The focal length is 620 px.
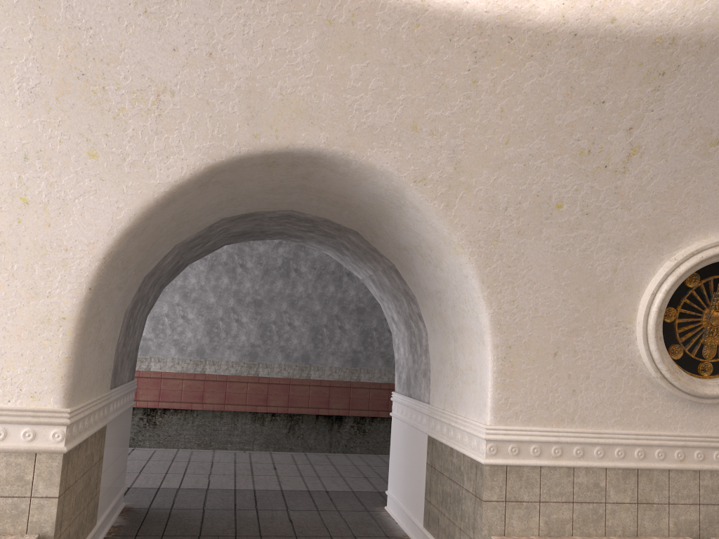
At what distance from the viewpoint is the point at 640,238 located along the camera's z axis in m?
4.25

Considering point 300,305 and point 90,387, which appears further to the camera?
point 300,305

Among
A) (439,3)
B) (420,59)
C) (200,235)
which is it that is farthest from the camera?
(200,235)

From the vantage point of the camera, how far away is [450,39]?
132 inches

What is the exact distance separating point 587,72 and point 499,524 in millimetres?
2943

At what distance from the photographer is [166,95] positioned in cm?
342

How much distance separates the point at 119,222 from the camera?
12.1ft

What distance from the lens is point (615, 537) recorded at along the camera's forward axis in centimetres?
432

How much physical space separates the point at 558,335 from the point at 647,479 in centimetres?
124

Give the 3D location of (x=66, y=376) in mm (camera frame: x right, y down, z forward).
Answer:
(-1776, 649, 3772)

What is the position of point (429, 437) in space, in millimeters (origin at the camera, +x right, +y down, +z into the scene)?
(610, 1468, 5436)

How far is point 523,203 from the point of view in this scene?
4.02 metres

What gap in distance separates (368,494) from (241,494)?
1.45 metres

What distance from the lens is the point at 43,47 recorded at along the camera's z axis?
10.5 ft

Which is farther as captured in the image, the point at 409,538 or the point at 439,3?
the point at 409,538

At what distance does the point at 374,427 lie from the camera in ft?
40.7

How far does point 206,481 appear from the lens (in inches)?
290

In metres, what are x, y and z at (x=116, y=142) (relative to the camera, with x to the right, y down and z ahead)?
(-1.37, -0.72, 3.52)

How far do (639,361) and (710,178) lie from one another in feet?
4.41

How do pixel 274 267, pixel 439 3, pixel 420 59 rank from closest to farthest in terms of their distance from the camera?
pixel 439 3 → pixel 420 59 → pixel 274 267

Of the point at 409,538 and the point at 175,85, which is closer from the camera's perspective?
the point at 175,85

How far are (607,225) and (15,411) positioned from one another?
153 inches

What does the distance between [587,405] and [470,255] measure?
4.63 feet
